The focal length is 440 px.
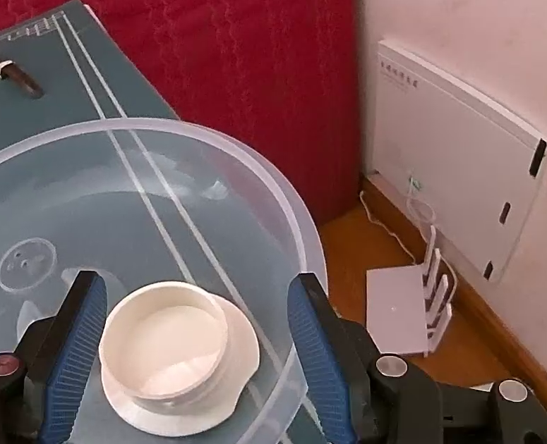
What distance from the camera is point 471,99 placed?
0.652 m

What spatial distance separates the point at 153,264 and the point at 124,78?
20.5 cm

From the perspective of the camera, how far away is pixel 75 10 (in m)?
0.490

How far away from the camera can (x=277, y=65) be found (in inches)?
30.23

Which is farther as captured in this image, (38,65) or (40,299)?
(38,65)

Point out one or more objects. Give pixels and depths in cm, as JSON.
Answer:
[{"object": "white round lid-like cup", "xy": [175, 346], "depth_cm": 15.9}]

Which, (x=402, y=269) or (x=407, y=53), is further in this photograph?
(x=402, y=269)

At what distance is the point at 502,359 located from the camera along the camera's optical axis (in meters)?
0.814

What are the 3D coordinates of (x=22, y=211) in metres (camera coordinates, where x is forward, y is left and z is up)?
(0.229, 0.148, 0.004)

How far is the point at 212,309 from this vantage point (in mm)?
162

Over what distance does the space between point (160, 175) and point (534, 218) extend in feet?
2.117

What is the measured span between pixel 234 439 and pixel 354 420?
0.298ft

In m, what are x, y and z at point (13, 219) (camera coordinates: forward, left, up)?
(0.226, 0.152, -0.002)

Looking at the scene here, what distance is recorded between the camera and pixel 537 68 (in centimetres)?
51.9

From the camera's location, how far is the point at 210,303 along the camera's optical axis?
162 millimetres

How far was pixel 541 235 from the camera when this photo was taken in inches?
25.24

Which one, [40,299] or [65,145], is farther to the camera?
[65,145]

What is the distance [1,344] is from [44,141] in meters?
0.122
